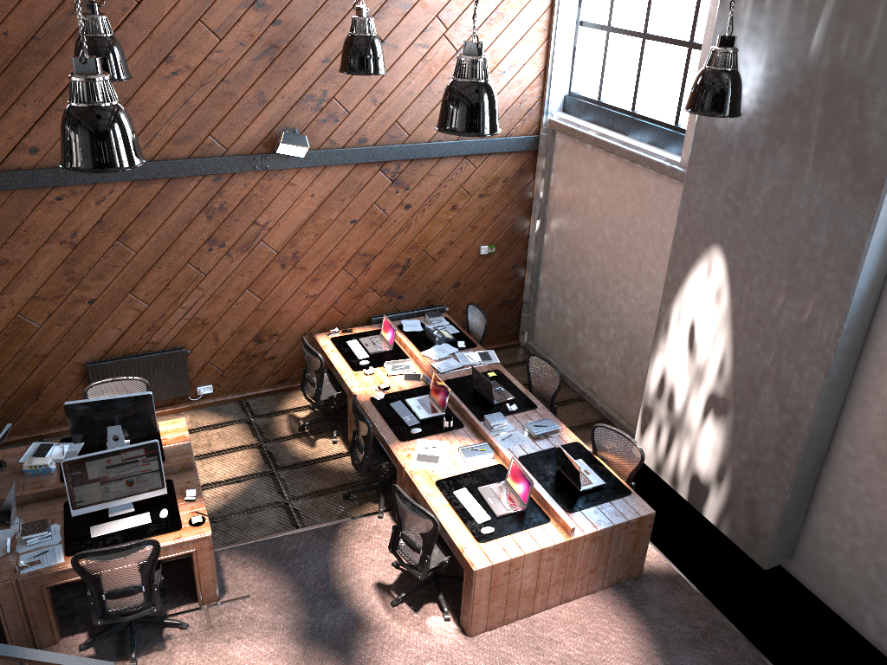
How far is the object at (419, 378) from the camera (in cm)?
820.2
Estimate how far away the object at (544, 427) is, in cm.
752.3
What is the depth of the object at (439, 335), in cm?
907.3
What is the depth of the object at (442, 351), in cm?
882.7
